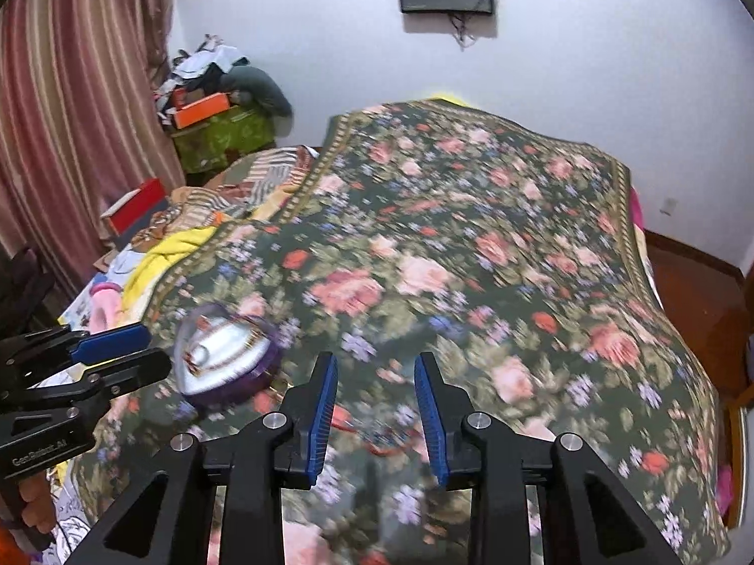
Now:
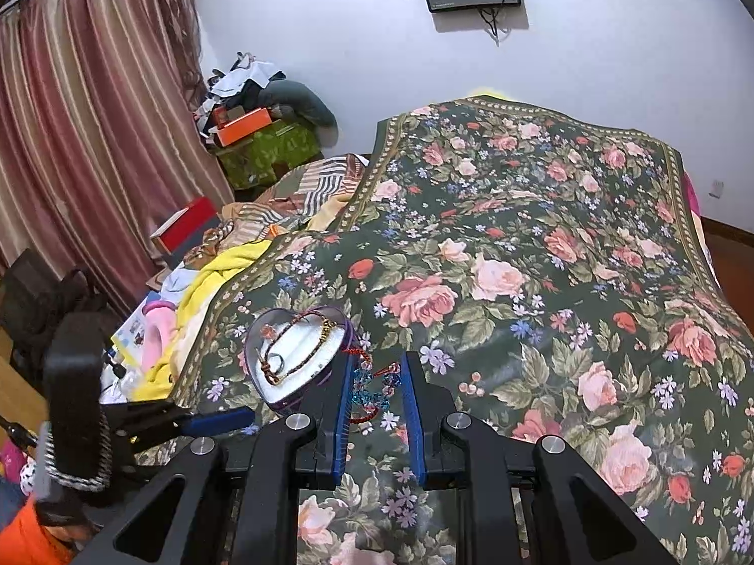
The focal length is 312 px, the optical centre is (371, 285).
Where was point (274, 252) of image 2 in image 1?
[217, 239]
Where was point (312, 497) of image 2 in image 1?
hidden
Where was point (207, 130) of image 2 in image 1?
[165, 110]
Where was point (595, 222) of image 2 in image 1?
[532, 228]
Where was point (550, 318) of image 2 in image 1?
[468, 314]
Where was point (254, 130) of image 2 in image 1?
[211, 115]
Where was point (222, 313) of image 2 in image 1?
[165, 296]
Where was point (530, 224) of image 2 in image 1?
[463, 226]
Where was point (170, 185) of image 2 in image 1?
[124, 165]
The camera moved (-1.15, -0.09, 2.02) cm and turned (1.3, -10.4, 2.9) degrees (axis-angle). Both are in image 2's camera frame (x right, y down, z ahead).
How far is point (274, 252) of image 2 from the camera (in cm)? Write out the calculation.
In image 1: (217, 239)
Lens distortion: too large to triangulate
Depth ≈ 44.1 cm
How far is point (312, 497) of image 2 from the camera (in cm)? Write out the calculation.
In image 1: hidden, so can't triangulate
Depth ≈ 18.3 cm
